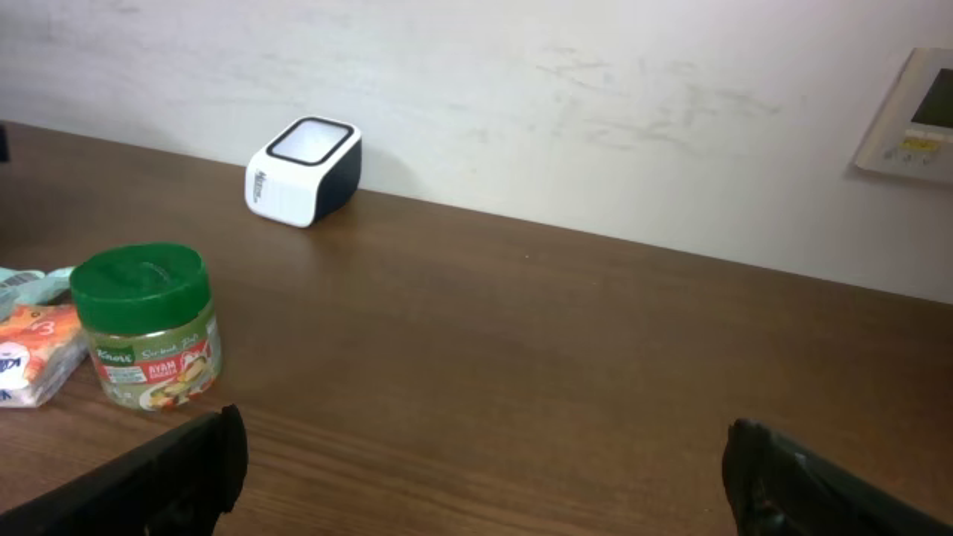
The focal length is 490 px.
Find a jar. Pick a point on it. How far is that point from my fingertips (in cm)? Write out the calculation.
Where the fingertips would meet: at (471, 443), depth ≈ 9.5 cm
Jar: at (140, 283), depth ≈ 26.7 cm
Ahead = object depth - fingertip depth = 26.7 - 9.5 = 17.2 cm
Right of the fingertips ≈ -18.4 cm
Down from the fingertips ≈ -2.5 cm
Distance = √(ahead² + right² + down²) = √(17.2² + (-18.4)² + (-2.5)²) = 25.3 cm
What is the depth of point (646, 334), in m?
0.45
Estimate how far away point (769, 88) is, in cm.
52.0
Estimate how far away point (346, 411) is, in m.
0.32
